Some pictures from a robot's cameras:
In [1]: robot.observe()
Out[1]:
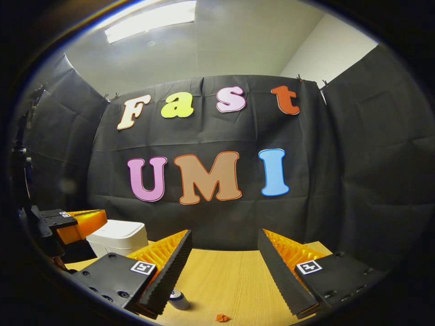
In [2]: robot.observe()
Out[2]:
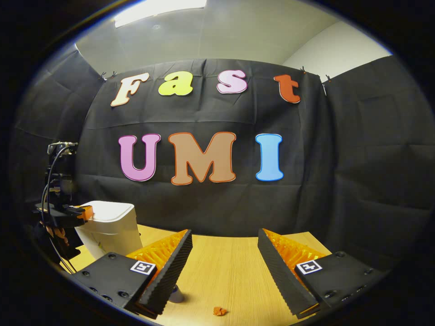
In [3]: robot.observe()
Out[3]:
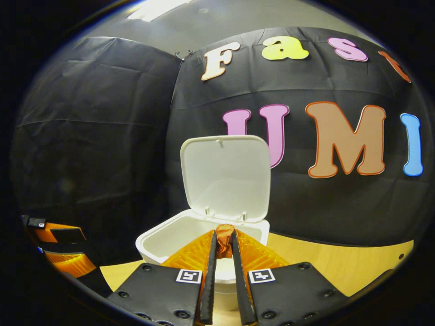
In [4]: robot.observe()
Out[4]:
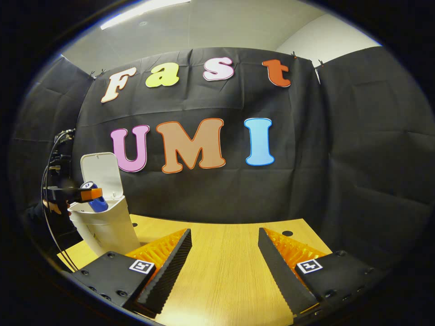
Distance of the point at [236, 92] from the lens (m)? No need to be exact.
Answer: About 0.79 metres
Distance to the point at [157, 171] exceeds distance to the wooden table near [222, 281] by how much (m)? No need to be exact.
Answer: About 0.49 metres
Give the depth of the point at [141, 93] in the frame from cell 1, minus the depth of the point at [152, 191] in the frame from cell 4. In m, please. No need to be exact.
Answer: 0.23 metres
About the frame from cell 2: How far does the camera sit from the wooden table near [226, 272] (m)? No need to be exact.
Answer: About 0.42 metres
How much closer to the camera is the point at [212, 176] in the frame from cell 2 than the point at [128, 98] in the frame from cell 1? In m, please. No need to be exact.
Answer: 0.27 metres
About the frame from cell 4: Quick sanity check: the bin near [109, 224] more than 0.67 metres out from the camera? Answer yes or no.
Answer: No
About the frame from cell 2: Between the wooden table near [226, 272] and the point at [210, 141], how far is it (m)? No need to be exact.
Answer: About 0.73 metres
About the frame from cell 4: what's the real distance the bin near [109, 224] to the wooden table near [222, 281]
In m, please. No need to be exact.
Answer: About 0.42 metres
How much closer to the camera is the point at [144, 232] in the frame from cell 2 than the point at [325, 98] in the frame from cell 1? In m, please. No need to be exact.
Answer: 0.13 metres
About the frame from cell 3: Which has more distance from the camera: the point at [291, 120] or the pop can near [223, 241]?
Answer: The point at [291, 120]
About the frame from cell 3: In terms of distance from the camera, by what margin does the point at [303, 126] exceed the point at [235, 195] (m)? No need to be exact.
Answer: About 0.21 metres
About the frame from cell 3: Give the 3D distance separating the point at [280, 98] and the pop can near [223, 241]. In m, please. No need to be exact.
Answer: About 0.66 metres
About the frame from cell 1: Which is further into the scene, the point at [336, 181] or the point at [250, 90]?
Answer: The point at [250, 90]
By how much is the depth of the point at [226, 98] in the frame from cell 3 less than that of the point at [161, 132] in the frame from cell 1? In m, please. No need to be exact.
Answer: 0.21 metres
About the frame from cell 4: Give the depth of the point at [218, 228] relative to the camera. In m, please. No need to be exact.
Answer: About 0.73 metres
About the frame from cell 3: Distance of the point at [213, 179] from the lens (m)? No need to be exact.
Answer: About 0.31 metres
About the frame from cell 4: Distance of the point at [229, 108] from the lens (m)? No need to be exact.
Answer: About 0.80 metres
